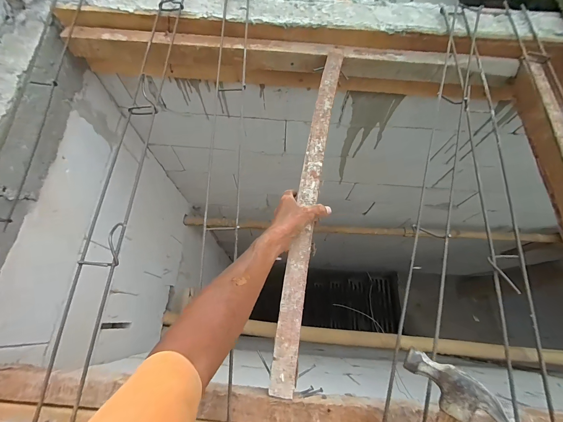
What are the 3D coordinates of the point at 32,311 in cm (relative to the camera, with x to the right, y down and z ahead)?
(-59.8, 24.0, 64.4)

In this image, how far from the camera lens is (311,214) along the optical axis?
1.530 feet

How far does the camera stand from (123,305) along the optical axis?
1.068 metres

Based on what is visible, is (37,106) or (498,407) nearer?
(498,407)

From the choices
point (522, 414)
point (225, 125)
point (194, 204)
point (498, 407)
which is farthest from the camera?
point (194, 204)

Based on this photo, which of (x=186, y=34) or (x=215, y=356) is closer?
(x=215, y=356)

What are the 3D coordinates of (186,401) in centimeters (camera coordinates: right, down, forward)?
(-8.7, 17.4, 24.6)

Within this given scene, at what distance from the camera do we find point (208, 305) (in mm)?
324

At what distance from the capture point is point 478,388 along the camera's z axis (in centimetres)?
30.0

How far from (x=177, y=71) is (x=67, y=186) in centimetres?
45.1

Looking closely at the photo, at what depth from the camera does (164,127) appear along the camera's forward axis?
1.194 m

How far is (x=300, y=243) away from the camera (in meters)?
0.471

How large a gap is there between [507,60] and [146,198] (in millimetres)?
1340

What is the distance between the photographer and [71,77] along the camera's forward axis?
2.376ft

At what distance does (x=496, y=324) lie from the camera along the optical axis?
1.154 metres

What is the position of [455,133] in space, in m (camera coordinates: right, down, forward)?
(0.654, -0.292, 1.008)

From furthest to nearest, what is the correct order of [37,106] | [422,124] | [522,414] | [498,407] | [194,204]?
1. [194,204]
2. [422,124]
3. [37,106]
4. [522,414]
5. [498,407]

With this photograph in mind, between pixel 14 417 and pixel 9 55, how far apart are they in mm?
744

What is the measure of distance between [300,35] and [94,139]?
68.4cm

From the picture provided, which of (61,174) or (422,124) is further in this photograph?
(422,124)

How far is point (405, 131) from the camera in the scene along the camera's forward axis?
1.131 metres

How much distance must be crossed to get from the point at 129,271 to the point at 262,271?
36.57 inches

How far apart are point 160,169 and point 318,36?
0.946m
